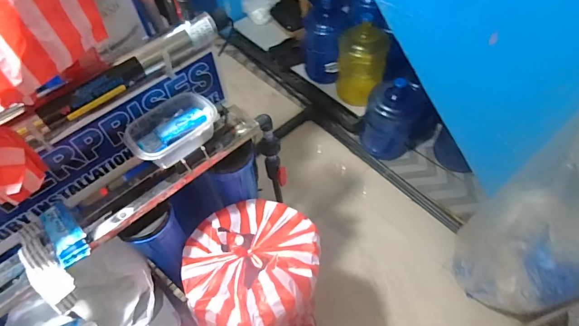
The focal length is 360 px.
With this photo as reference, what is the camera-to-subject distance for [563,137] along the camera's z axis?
103.4 cm

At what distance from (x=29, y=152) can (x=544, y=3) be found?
49.33 inches

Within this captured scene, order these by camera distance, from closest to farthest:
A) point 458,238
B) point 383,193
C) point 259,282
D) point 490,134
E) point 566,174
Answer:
1. point 259,282
2. point 566,174
3. point 490,134
4. point 458,238
5. point 383,193

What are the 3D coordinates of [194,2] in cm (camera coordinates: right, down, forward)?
(-60.3, -102.1, 228.6)

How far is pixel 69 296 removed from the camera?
66.7cm

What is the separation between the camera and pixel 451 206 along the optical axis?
185.2 cm

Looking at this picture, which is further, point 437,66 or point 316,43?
point 316,43

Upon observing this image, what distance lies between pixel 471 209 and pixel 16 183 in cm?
185.7

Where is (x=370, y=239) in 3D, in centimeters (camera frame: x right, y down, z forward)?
(36.8, 34.7, 163.6)

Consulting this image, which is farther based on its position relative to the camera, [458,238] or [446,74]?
[458,238]

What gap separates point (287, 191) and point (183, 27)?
4.909ft

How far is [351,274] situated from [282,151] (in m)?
0.841

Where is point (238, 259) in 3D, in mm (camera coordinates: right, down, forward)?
(-118, 227, 843)

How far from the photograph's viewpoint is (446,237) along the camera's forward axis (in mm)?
1626

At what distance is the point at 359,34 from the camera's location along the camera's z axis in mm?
1700

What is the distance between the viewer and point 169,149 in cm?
70.6

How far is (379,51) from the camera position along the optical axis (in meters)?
1.867

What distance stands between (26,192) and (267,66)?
188.7 cm

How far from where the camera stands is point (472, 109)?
134.0 centimetres

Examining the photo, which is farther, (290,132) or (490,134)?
(290,132)

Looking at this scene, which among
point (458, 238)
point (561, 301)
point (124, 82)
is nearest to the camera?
point (124, 82)

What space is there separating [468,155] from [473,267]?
1.495 feet

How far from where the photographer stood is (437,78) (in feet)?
4.521
